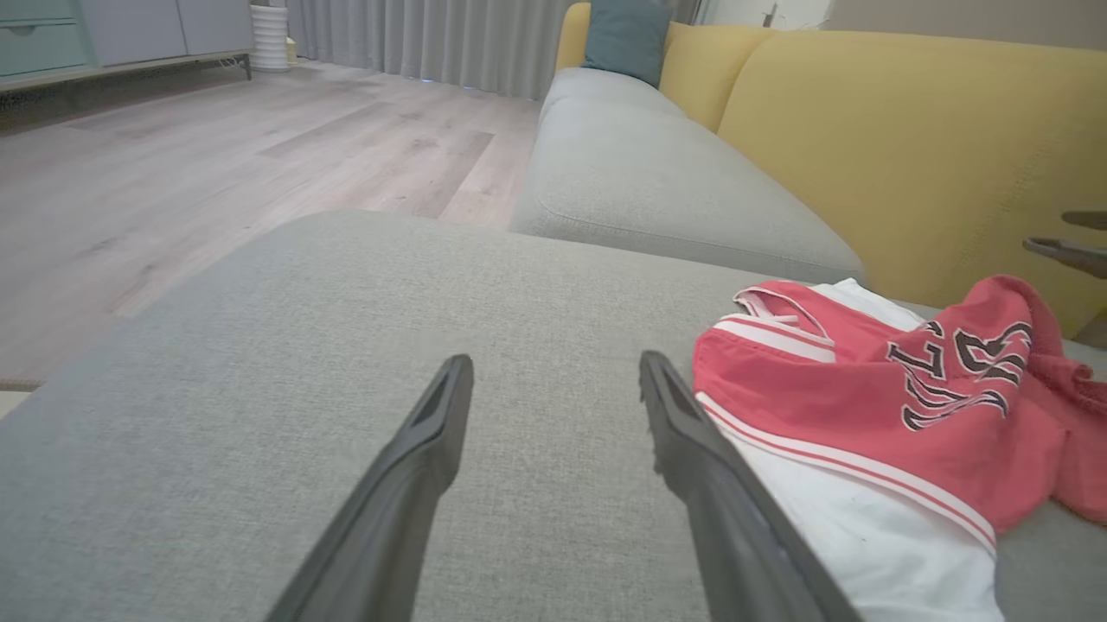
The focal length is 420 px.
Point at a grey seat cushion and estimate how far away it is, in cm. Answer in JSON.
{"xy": [640, 184], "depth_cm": 67.1}
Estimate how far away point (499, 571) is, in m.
0.169
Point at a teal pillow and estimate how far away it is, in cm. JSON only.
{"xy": [628, 22], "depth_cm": 228.4}
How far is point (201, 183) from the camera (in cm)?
121.2
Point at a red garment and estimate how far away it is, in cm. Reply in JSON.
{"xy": [947, 409], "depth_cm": 24.7}
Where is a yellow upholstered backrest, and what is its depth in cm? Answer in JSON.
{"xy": [931, 135], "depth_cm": 61.9}
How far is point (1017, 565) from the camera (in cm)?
20.0
